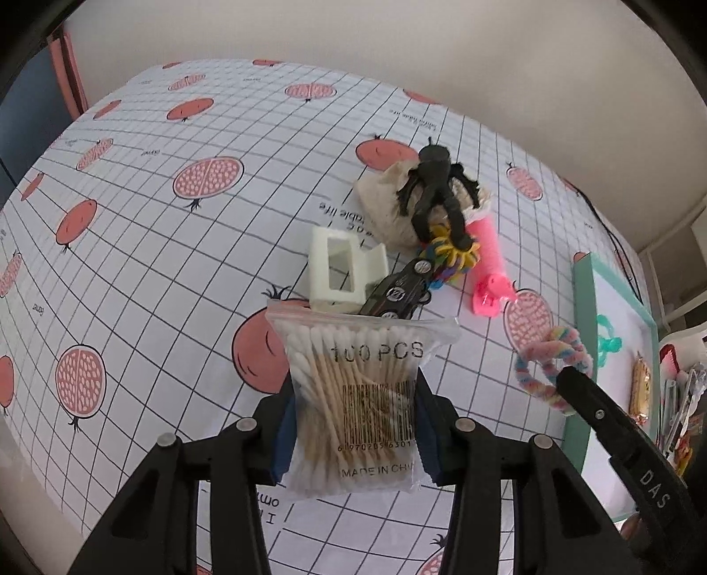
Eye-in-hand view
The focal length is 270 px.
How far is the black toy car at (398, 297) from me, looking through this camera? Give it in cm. 15.5 centimeters.
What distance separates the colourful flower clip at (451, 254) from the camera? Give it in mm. 164 millimeters.
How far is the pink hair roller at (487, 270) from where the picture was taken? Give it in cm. 18.4 centimeters.
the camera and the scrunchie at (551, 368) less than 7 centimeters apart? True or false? False.
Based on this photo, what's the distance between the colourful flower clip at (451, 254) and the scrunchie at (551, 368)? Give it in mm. 93 millimeters.
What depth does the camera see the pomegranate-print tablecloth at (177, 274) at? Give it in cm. 16.8 centimeters.
